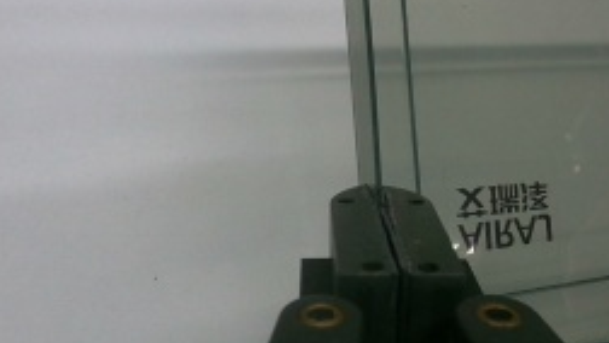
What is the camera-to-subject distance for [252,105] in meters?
0.169

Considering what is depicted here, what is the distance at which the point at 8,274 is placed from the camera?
0.435 feet

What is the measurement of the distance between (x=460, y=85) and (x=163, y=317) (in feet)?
0.434

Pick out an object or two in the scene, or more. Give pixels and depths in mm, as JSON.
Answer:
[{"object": "lid", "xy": [607, 124], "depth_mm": 204}]

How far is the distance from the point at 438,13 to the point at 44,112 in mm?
146

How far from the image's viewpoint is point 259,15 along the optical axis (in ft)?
0.607

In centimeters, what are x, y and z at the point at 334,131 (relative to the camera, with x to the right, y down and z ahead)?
(1.0, -1.3, 17.1)

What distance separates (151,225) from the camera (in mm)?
145

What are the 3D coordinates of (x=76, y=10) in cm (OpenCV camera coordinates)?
(-7.1, -5.0, 17.0)

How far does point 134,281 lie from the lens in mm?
138

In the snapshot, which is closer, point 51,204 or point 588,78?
point 51,204

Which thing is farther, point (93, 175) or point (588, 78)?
point (588, 78)

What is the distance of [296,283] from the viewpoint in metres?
0.146

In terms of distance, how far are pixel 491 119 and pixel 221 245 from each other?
0.363 feet

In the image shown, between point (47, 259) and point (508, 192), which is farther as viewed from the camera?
point (508, 192)

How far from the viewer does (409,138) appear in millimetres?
180

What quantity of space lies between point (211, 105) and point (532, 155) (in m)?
0.117

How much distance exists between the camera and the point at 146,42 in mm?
170
